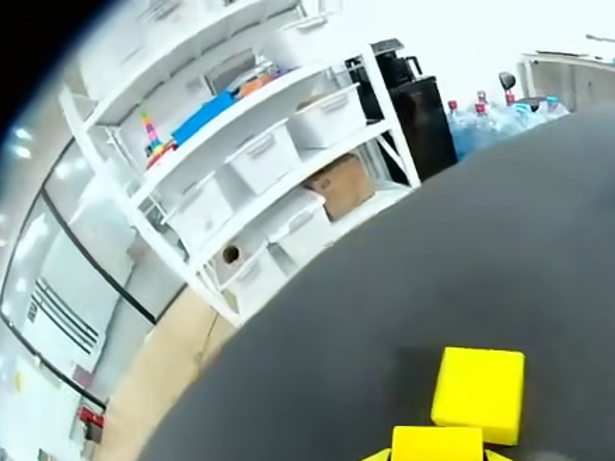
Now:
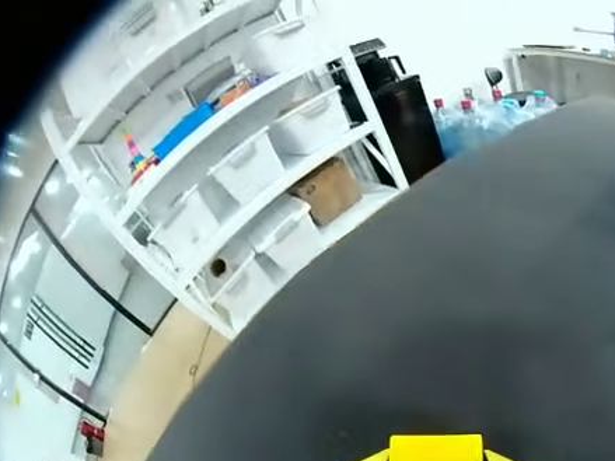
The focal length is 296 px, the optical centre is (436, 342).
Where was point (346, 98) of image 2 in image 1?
[364, 96]
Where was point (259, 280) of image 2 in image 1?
[270, 270]
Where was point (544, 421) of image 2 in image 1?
[575, 354]
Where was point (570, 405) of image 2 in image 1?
[596, 343]
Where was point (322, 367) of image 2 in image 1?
[367, 315]
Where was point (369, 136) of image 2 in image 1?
[384, 134]
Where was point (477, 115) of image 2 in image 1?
[490, 118]
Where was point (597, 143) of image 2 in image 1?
[609, 144]
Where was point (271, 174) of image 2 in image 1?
[287, 166]
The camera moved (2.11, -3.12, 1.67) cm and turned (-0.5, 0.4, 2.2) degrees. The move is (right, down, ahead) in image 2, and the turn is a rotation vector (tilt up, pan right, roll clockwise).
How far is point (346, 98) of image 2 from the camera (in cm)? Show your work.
Same point in image 1: (364, 96)
Lens distortion: too large to triangulate
Depth ≈ 100.5 cm
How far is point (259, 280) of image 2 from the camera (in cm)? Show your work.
Same point in image 1: (270, 270)
Lens distortion: too large to triangulate
Depth ≈ 114.5 cm
